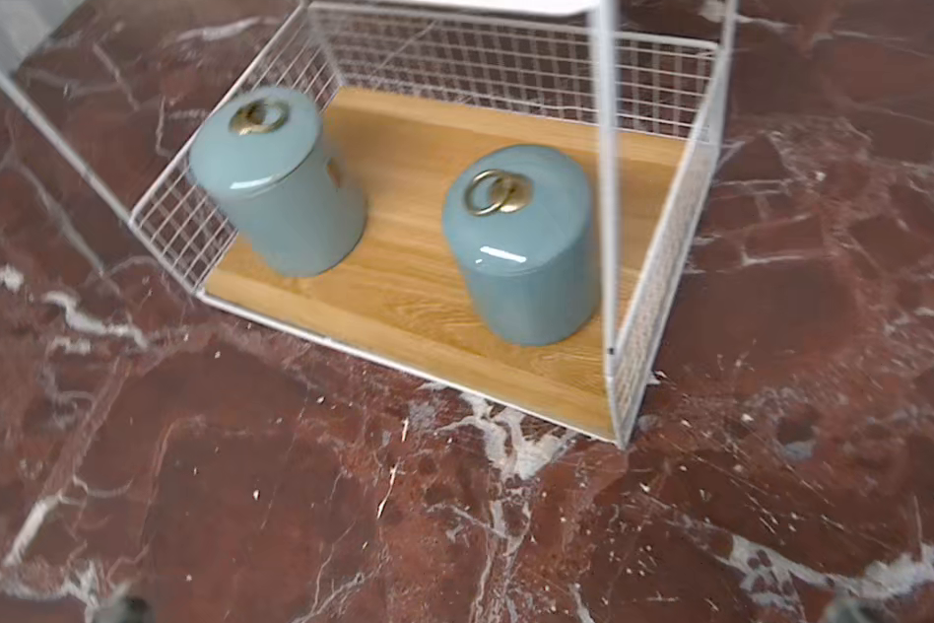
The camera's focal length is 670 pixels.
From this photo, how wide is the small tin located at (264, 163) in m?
Probably around 0.071 m.

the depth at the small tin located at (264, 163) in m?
Looks like 0.372 m.

